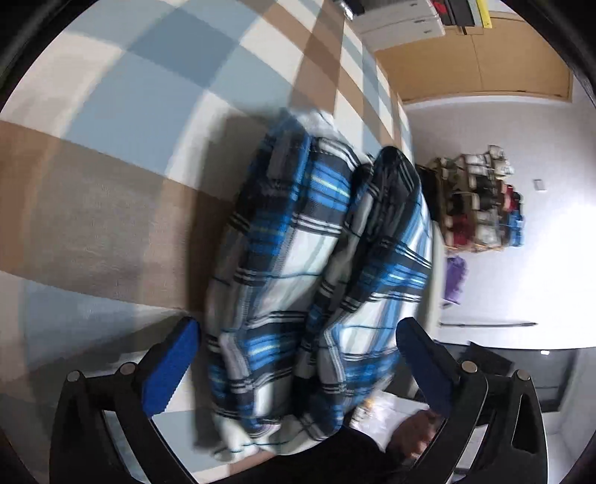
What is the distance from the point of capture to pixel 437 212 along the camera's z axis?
4.306 ft

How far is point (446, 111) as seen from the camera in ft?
4.846

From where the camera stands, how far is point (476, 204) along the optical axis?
1.040 meters

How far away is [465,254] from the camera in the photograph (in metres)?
1.181

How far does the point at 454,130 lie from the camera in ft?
4.700

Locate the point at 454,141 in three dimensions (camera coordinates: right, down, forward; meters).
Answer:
(1.353, -0.973, 1.435)

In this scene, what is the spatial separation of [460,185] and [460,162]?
190mm

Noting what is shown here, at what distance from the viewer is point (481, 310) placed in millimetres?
1071

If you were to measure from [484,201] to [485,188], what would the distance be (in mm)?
94

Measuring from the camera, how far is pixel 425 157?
1.611 m

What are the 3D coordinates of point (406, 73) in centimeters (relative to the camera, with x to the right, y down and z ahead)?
(94.7, -156.3, 133.0)

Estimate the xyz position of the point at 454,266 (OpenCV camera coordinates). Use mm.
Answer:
(939, 64, 1124)

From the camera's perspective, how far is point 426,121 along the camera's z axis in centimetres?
161.4

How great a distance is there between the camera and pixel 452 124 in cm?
144.1
